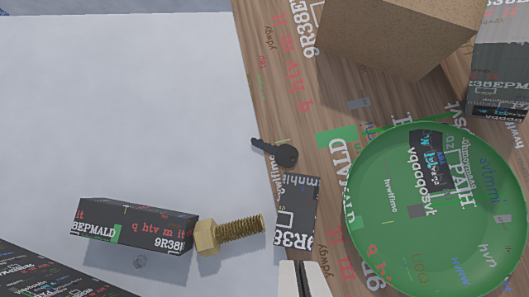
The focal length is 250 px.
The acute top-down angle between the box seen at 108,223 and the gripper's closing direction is 8°.
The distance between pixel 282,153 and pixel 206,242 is 95 mm.
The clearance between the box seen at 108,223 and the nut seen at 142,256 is 13 mm.
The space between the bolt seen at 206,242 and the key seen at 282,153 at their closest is 44 mm.
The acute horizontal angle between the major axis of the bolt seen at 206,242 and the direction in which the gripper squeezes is 17°.
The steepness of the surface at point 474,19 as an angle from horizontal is 0°.
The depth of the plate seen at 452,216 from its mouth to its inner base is 16 mm.
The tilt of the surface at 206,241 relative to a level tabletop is 0°.
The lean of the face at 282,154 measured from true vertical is 90°.
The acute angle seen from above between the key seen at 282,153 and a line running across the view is 26°.
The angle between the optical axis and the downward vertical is 11°.
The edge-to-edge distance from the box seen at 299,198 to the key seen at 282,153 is 5 mm.
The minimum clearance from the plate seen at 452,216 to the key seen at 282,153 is 43 mm.
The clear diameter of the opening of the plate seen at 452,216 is 134 mm.
